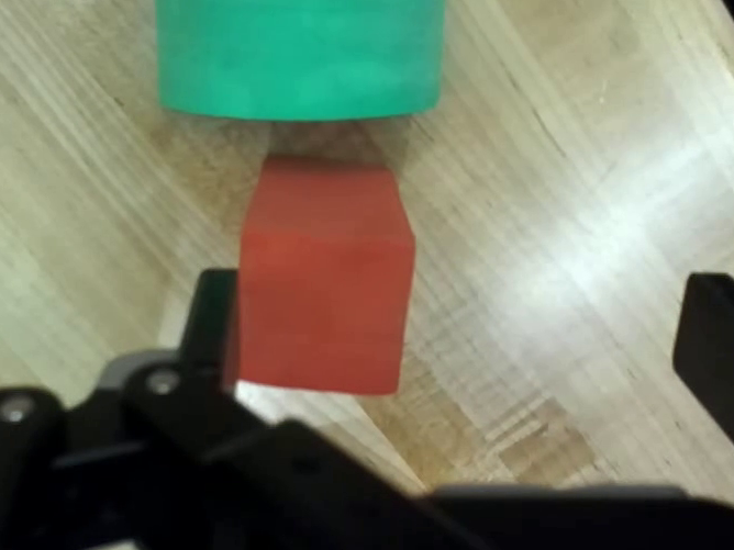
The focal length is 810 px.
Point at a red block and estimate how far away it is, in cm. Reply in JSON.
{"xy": [327, 236], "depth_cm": 16.8}
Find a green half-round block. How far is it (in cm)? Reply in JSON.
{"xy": [298, 42], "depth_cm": 19.5}
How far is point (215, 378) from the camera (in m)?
0.12
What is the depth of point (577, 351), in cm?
25.9
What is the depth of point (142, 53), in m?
0.24
